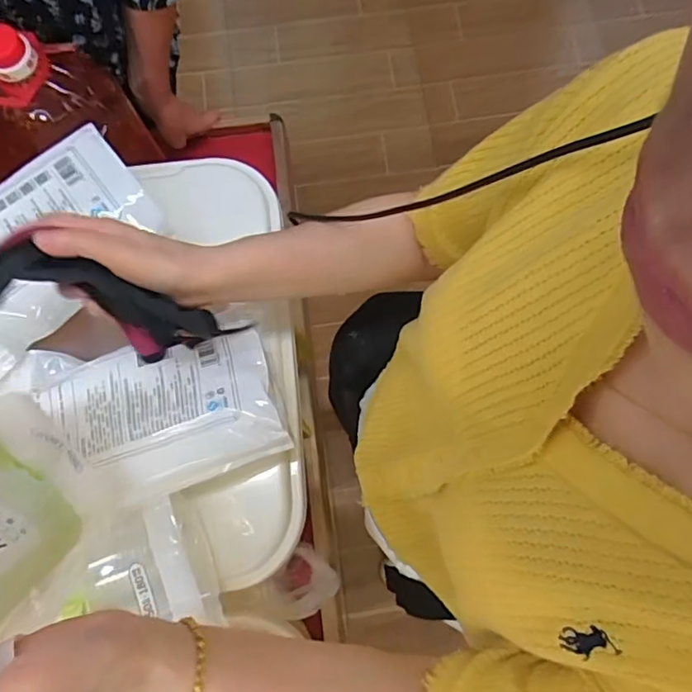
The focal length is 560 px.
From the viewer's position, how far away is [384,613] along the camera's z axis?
142.1cm

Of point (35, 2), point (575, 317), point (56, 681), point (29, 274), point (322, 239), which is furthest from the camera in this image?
point (35, 2)

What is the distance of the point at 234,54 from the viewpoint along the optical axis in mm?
1830

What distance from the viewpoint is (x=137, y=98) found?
815mm

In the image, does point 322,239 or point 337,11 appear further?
point 337,11

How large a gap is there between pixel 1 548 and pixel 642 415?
0.311 m

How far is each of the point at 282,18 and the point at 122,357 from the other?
174.8 cm

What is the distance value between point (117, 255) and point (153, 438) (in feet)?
0.523

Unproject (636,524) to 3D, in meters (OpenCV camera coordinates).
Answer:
(0.126, 0.077, 0.241)

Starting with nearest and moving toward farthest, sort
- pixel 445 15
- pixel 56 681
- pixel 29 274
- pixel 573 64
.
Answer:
1. pixel 56 681
2. pixel 29 274
3. pixel 573 64
4. pixel 445 15

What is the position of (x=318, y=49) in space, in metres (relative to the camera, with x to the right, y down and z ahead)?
(-0.091, -0.974, 1.828)

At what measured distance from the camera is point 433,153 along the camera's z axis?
163.2 cm

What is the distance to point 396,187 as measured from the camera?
1.596 meters

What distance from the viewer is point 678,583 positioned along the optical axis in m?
0.219

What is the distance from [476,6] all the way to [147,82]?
58.56 inches

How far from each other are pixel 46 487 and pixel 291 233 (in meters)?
0.250

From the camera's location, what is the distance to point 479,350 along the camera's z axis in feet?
1.060

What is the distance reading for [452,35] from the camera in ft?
6.057

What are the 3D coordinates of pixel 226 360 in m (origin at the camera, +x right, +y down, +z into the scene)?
(-0.104, 0.013, 0.483)

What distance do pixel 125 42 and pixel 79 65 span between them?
131 mm

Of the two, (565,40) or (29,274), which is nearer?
(29,274)

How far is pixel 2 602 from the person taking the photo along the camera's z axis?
0.854ft

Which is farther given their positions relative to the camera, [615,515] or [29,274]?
[29,274]
